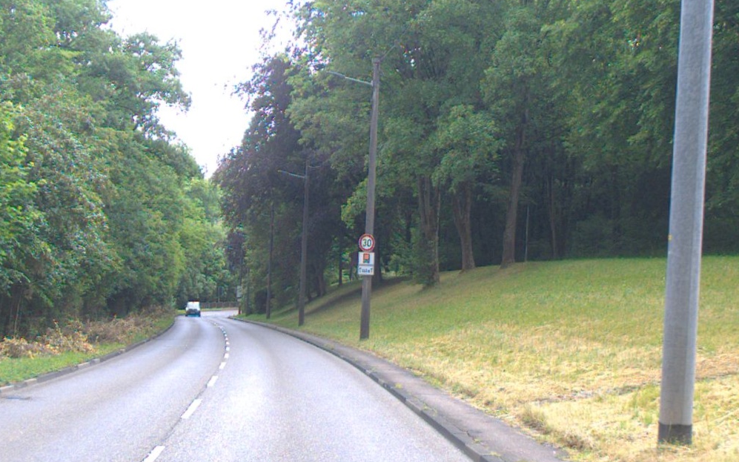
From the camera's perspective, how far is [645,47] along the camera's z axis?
4864 centimetres

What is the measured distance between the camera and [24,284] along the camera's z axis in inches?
1433

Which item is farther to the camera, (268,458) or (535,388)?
(535,388)

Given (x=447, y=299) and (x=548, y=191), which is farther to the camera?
(x=548, y=191)

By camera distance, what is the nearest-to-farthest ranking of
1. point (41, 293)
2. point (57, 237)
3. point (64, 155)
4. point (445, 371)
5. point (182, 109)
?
point (445, 371) → point (64, 155) → point (57, 237) → point (41, 293) → point (182, 109)

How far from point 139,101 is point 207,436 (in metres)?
55.6

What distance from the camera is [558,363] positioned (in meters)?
21.2

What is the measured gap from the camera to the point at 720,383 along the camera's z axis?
14793 millimetres

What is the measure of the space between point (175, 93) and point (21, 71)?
34149mm

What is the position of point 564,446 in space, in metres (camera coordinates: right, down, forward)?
(2.06, 2.17, 12.61)

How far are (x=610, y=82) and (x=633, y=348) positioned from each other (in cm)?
2943

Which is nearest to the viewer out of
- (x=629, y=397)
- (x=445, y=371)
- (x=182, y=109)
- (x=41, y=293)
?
(x=629, y=397)

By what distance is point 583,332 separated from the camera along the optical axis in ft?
88.6

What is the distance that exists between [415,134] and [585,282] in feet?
57.8

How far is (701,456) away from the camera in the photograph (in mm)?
10613

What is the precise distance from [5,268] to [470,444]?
20662mm

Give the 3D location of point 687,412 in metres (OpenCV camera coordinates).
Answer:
(3.52, 1.92, 13.28)

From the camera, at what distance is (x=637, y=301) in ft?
99.9

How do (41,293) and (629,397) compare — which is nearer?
(629,397)

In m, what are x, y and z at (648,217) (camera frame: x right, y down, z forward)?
(15.11, -0.67, 65.52)

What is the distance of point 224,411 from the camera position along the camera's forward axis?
56.0ft

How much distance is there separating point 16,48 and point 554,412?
31267mm

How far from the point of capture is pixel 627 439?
479 inches
